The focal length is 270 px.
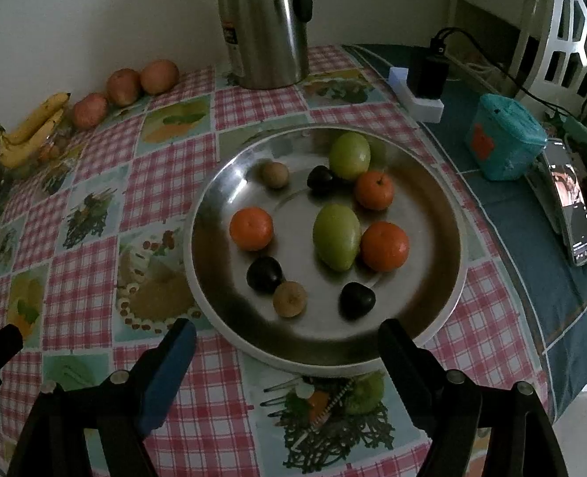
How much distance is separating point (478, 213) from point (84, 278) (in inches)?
17.04

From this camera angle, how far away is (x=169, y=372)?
0.256ft

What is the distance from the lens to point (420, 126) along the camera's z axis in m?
0.309

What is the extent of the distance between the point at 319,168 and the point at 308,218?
0.049 metres

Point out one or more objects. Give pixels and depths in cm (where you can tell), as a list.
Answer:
- round steel plate (436, 304): 17.4 cm
- steel thermos jug (264, 13)
- phone (572, 207)
- teal box (504, 143): 21.4 cm

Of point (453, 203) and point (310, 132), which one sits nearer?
point (453, 203)

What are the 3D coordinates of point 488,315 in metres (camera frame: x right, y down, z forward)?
(0.172, 0.065, 0.185)

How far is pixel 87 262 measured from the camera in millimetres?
242

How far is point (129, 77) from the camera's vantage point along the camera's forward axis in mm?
375

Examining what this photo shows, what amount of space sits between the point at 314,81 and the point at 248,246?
12.14 inches

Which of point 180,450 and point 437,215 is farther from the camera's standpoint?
point 437,215

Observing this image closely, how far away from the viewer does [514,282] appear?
198 mm

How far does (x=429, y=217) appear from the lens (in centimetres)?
22.7

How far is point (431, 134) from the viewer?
30.2 centimetres

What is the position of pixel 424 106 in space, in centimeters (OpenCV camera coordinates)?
(17.4, -17.6, 29.7)

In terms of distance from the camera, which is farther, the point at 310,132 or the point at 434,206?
the point at 310,132

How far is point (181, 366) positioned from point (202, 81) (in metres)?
0.485

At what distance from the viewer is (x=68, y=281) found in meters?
0.231
